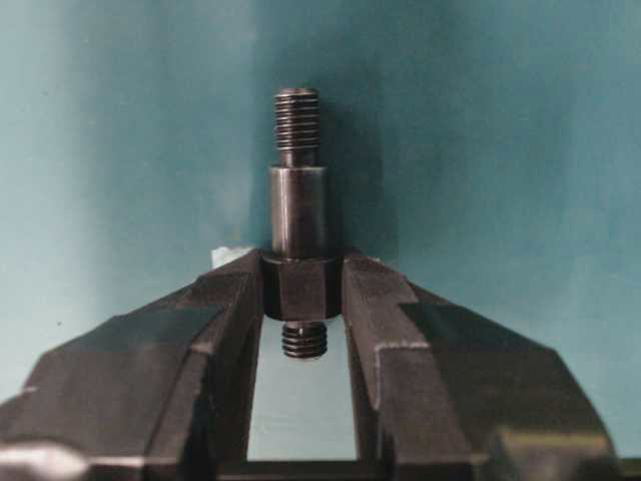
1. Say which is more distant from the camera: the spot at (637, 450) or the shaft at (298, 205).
spot at (637, 450)
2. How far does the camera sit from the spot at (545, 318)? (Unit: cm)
17.3
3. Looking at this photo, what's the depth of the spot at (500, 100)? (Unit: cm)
15.6
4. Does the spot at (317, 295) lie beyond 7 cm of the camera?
Yes
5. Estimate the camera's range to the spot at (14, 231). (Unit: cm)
15.8
